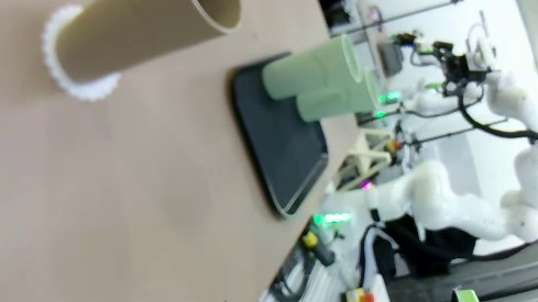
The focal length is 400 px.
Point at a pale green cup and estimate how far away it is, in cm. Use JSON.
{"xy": [328, 65], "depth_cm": 64.2}
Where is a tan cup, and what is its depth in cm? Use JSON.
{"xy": [179, 1], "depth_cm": 24.6}
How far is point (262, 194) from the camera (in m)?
0.61
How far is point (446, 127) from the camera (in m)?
3.16
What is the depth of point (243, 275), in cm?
51.8
